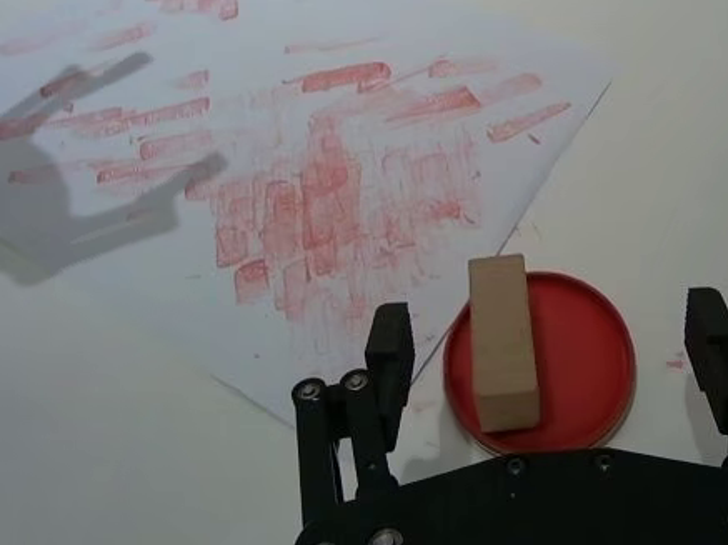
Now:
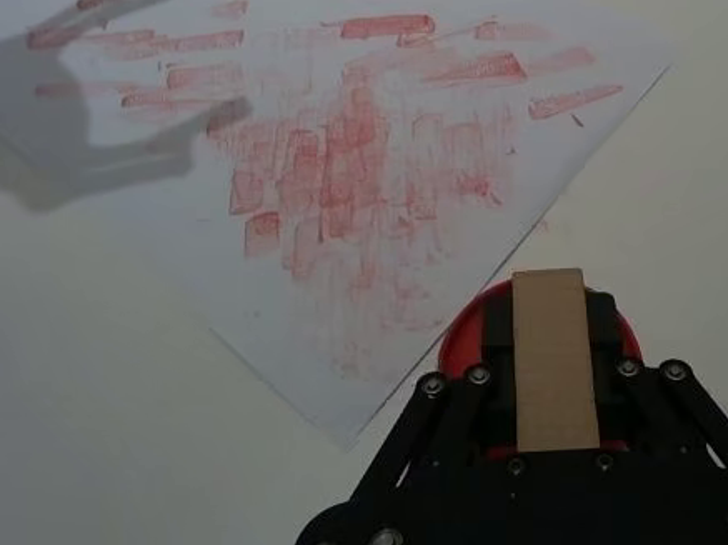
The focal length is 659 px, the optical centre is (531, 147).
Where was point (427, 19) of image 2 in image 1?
[382, 65]
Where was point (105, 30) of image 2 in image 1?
[72, 113]
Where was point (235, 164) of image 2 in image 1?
[217, 220]
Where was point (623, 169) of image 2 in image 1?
[582, 176]
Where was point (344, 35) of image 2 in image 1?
[305, 90]
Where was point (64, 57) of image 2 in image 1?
[34, 142]
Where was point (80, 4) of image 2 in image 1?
[44, 91]
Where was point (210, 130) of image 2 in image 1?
[189, 192]
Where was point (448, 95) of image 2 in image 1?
[412, 131]
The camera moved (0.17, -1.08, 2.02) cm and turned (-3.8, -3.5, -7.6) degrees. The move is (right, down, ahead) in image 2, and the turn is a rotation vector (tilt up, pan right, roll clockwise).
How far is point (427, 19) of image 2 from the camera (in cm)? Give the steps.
Same point in image 1: (382, 65)
Lens distortion: small
With the camera's turn undone = (382, 65) rotated by (3.8, 3.5, 7.6) degrees = (437, 5)
Shift in y = 5 − 19 = -14 px
Pixels from centre = 5 − 147 = -142 px
Depth = (focal length × move down − pixels from centre × move ahead) ÷ shift = (659 × (-1.08) − (-142) × 2.02) ÷ (-14) = (-711.72 − (-286.84)) ÷ (-14) = -424.88 ÷ (-14) = 30.3 cm
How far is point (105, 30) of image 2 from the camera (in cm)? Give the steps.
Same point in image 1: (72, 113)
Lens distortion: small
With the camera's turn undone = (72, 113) rotated by (3.8, 3.5, 7.6) degrees = (137, 15)
Shift in x = 137 − 105 = 32 px
Pixels from centre = 137 − 531 = -394 px
Depth = (focal length × move right − pixels from centre × move ahead) ÷ shift = (659 × 0.17 − (-394) × 2.02) ÷ 32 = (112.03 − (-795.88)) ÷ 32 = 907.91 ÷ 32 = 28.4 cm
